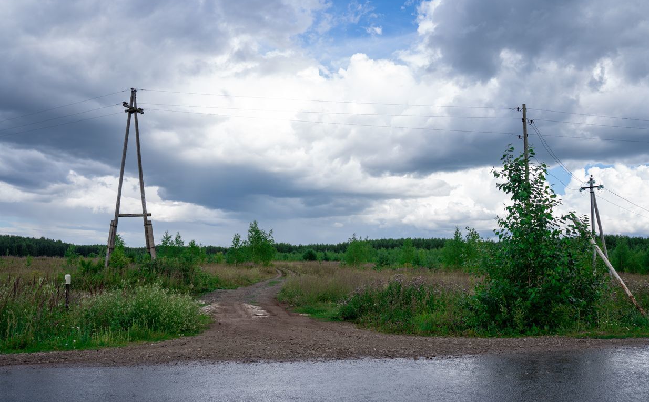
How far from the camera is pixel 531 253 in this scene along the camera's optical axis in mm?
13427

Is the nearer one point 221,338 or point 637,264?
point 221,338

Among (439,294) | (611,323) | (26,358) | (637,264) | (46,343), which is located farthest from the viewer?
(637,264)

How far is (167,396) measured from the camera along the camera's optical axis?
20.9 ft

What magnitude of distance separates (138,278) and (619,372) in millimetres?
20792

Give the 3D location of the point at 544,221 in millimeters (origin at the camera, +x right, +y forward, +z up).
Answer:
(6613, 13803, -627)

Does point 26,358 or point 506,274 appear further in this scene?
point 506,274

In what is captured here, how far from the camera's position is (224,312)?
1841 centimetres

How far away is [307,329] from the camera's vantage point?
14.3 m

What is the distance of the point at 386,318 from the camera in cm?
1542

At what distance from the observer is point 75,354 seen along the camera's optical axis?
30.8ft

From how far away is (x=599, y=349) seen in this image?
9.67 meters

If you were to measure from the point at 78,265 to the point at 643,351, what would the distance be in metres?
26.0

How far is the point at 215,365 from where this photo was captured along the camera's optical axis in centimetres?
839

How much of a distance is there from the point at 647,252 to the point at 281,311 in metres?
57.4

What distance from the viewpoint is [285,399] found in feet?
20.3

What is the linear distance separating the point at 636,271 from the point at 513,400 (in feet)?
200

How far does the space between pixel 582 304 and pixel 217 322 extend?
11349mm

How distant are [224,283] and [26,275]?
36.7 feet

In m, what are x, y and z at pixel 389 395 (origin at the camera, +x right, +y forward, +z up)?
(0.90, 6.35, -2.69)

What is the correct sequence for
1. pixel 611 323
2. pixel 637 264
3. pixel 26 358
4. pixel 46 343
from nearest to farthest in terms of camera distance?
pixel 26 358
pixel 46 343
pixel 611 323
pixel 637 264

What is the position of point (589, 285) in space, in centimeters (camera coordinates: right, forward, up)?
(788, 1366, -253)
